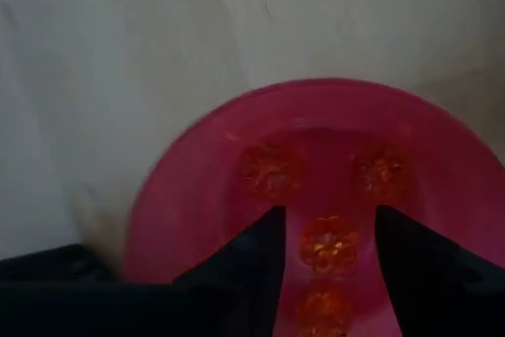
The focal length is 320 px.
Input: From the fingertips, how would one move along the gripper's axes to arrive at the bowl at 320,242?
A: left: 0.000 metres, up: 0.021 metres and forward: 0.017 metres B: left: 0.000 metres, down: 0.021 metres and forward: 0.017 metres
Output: B
